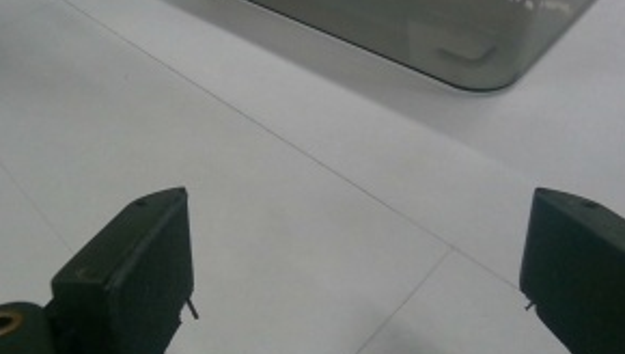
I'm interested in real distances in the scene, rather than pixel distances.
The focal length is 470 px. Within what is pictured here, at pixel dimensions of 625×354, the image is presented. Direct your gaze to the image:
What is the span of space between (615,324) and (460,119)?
0.454 feet

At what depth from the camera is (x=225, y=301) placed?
0.157m

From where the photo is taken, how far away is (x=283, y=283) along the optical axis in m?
0.159

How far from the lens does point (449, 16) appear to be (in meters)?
0.190

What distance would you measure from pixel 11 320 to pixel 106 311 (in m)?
0.013

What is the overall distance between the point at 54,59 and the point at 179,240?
8.90 inches

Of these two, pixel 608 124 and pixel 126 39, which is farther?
pixel 126 39

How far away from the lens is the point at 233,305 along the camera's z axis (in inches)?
6.13

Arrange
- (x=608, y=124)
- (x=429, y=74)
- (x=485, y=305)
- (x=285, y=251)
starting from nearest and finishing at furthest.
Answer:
(x=485, y=305) → (x=285, y=251) → (x=608, y=124) → (x=429, y=74)

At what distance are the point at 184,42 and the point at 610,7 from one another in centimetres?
22.5

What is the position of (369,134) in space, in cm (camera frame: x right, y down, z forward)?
(2.4, -1.8, 20.0)

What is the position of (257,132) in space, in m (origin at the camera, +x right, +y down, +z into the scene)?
(-0.024, -0.019, 0.209)

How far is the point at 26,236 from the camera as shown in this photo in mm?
185

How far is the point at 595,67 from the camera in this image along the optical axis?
0.698 ft

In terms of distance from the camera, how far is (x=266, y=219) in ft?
0.582

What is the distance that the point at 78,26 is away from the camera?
0.286m

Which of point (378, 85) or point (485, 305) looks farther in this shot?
point (378, 85)

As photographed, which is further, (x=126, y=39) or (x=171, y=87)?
(x=126, y=39)

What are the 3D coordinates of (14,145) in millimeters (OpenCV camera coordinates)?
(-141, -15, 222)

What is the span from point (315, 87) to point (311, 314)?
11.3cm

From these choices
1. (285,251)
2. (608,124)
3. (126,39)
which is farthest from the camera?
(126,39)

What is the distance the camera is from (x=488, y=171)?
0.592 ft

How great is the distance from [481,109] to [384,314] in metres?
0.104
